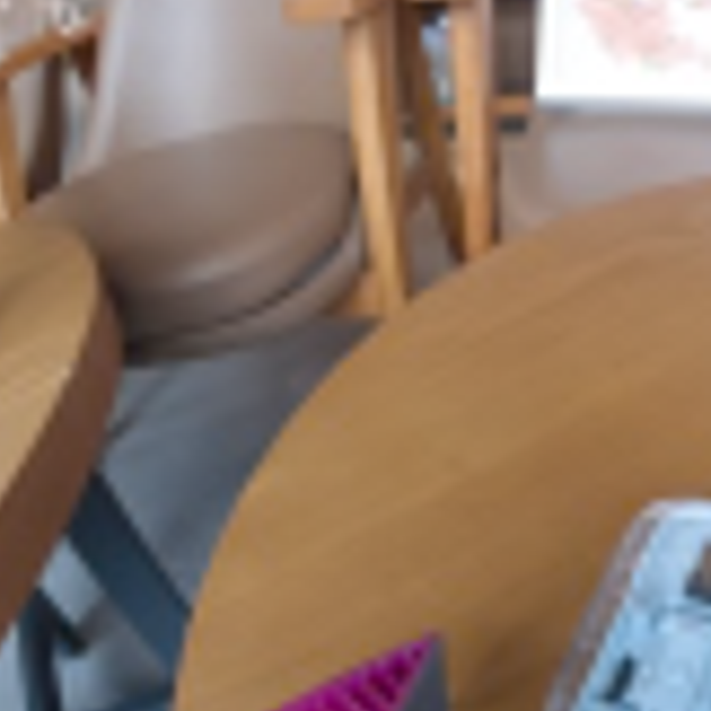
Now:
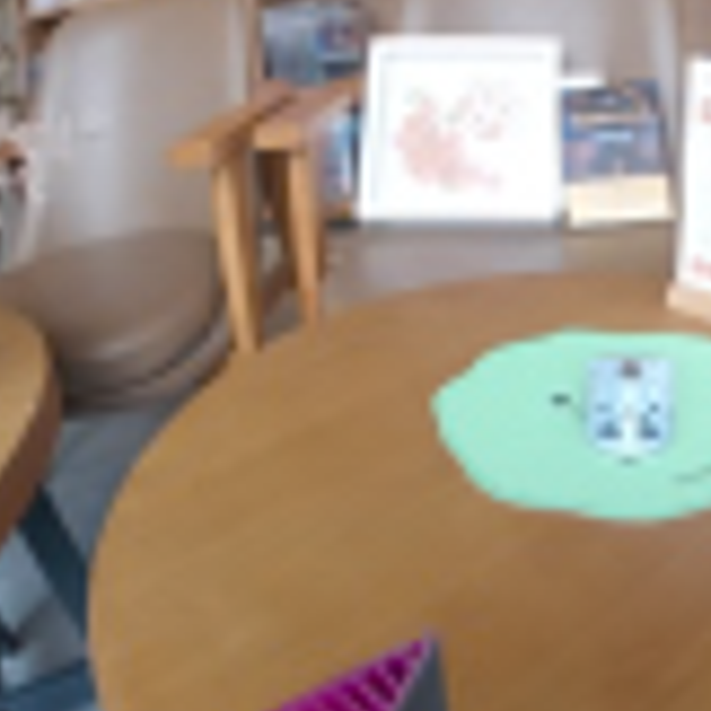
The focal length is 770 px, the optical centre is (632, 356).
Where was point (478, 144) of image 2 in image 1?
[688, 14]
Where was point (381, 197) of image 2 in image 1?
[566, 74]
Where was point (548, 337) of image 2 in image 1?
out of view
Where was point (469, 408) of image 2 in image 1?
out of view
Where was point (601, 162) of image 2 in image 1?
out of view
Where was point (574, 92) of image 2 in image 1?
out of view
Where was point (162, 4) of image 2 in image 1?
out of view
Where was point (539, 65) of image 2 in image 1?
out of view
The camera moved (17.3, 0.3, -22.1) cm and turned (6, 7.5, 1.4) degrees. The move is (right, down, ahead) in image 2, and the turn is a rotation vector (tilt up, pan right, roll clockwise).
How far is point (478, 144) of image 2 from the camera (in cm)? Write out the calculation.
Match in image 1: (688, 14)
Lens distortion: too large to triangulate
Depth ≈ 109.0 cm
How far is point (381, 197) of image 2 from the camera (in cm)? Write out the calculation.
Match in image 1: (566, 74)
Lens distortion: too large to triangulate
Depth ≈ 105.9 cm
